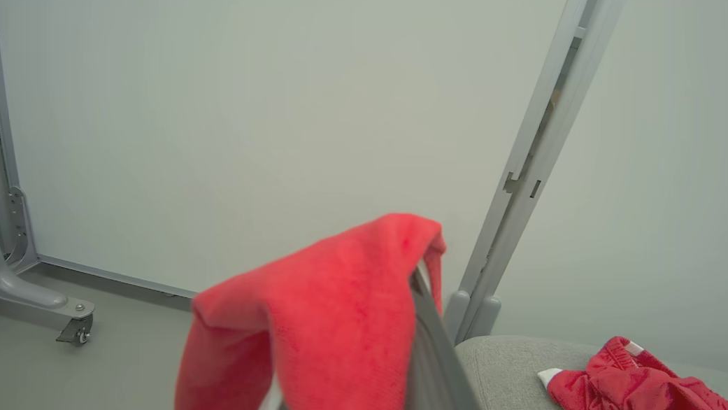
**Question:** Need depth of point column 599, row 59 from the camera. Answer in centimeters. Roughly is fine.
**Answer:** 56 centimeters

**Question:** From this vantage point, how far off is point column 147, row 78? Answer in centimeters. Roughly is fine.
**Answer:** 64 centimeters

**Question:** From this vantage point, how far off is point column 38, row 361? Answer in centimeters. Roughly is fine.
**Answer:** 63 centimeters

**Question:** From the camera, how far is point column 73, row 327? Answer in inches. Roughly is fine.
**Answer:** 26 inches

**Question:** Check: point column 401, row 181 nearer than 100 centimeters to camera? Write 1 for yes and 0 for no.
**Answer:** 1

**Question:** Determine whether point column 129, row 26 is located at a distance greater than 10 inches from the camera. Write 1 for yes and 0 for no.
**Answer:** 1

